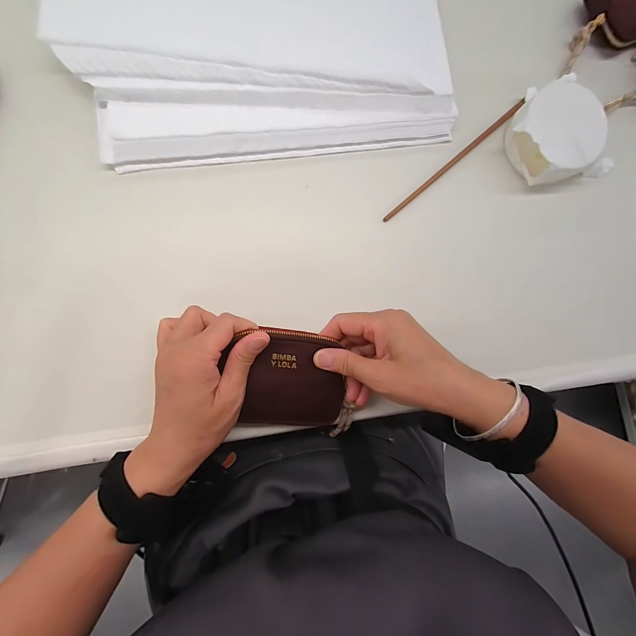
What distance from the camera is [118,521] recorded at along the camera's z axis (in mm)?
209

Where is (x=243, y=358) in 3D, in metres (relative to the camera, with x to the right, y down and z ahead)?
(-0.059, 0.033, 0.236)

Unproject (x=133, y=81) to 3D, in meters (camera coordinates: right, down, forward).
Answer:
(-0.176, -0.224, 0.284)

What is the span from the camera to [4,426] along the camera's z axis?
26.3cm

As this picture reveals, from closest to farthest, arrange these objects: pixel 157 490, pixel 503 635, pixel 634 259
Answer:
pixel 503 635 → pixel 157 490 → pixel 634 259

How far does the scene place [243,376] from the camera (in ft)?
0.777

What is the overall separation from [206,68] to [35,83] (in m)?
0.167

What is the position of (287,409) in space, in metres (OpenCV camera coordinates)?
(-0.026, 0.081, 0.259)

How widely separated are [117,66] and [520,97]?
43.8 cm

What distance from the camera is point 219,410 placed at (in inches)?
8.81

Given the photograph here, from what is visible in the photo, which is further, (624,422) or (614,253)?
(624,422)

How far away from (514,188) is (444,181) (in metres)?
0.087

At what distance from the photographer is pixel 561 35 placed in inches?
14.42

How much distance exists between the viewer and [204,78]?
0.288 meters

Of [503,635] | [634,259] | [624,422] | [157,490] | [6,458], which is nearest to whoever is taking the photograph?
[503,635]

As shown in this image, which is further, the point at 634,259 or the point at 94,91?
the point at 634,259

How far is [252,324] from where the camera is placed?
24.9cm

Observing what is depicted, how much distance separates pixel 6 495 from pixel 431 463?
1319 millimetres

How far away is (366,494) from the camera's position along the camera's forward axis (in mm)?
267

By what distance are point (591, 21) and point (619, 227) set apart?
25.7cm

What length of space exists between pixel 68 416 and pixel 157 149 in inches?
10.26

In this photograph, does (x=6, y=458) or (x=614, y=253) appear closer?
(x=6, y=458)

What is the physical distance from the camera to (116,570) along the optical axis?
0.221m
